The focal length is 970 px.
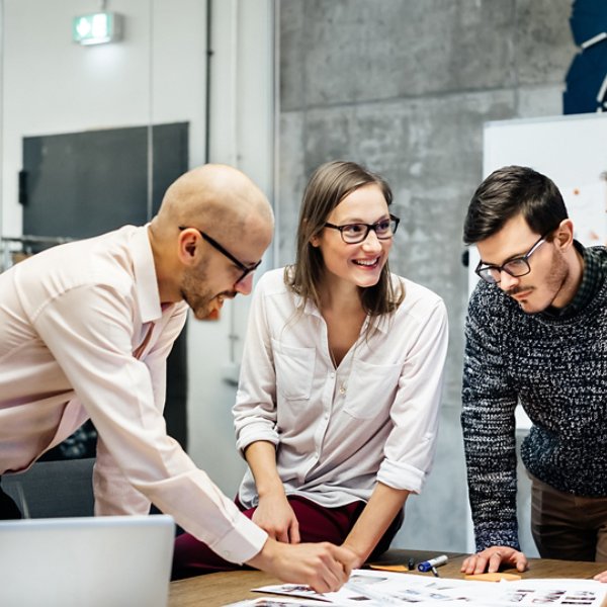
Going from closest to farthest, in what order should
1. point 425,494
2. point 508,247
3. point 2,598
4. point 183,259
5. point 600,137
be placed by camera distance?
point 2,598
point 183,259
point 508,247
point 600,137
point 425,494

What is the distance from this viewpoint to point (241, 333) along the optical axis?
5.38 meters

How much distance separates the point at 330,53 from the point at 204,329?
166 centimetres

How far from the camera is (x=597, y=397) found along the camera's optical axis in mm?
2402

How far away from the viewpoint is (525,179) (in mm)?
2318

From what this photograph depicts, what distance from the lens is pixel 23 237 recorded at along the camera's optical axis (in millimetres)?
4203

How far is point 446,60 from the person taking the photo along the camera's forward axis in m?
4.96

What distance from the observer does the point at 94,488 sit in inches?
83.0

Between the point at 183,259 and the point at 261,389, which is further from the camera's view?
the point at 261,389

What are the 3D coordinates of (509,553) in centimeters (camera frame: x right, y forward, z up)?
(47, 223, -58)

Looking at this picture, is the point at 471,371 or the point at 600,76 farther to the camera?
the point at 600,76

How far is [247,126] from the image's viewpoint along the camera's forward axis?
17.8 feet

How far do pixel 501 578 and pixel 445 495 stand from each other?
294 cm

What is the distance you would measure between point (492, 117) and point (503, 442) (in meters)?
2.67

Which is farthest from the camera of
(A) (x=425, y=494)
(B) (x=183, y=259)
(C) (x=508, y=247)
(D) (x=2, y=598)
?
(A) (x=425, y=494)

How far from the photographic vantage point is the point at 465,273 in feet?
16.1

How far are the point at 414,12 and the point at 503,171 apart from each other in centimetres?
293

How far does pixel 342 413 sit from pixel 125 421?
94cm

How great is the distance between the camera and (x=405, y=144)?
16.6 feet

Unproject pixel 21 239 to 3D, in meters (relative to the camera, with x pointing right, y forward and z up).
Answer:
(-1.22, 4.19, 0.28)

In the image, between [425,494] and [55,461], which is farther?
[425,494]

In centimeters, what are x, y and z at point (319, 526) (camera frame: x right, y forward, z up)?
(4, 240, -55)

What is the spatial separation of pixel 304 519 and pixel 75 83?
289cm
